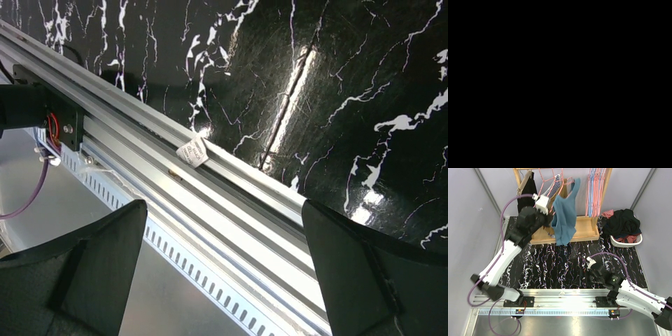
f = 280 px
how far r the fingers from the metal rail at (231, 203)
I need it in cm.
approximately 11.4 cm
